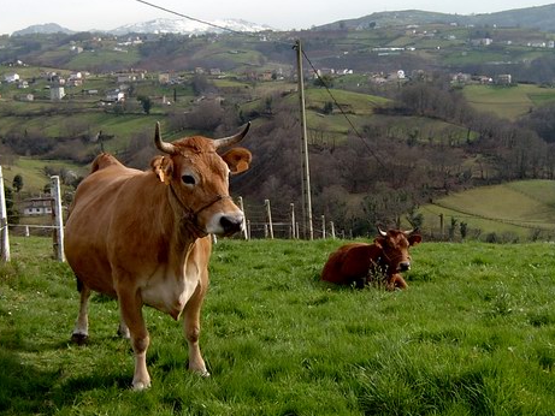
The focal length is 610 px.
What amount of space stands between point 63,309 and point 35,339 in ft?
5.46

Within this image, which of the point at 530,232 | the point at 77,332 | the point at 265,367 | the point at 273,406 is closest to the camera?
the point at 273,406

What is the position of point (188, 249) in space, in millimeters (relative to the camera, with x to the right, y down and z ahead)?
(-867, 402, 5981)

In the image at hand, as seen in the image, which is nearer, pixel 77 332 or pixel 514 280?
pixel 77 332

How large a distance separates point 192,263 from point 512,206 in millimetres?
76896

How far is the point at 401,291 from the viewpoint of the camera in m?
10.8

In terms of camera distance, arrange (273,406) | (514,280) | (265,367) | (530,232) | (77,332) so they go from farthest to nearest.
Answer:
1. (530,232)
2. (514,280)
3. (77,332)
4. (265,367)
5. (273,406)

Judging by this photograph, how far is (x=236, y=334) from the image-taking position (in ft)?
26.1

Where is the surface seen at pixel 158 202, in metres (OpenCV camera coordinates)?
(-1.19, -0.05, 6.09)

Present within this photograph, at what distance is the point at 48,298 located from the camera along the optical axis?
9.97m

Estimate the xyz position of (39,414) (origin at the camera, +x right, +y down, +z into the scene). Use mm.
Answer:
(-2148, 1856, 5605)

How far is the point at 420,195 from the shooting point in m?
78.5

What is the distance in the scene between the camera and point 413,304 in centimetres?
934

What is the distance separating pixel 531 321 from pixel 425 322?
1.42 m

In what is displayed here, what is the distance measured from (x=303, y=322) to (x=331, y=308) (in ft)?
3.49

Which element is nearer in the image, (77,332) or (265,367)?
(265,367)

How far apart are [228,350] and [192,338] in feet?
2.29

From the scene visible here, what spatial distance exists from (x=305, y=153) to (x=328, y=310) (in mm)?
13274

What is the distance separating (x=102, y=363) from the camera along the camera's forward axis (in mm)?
6813

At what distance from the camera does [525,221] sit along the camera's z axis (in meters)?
70.7

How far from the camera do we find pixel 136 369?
6150 mm

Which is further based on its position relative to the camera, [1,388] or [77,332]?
[77,332]

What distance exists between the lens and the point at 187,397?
18.8ft
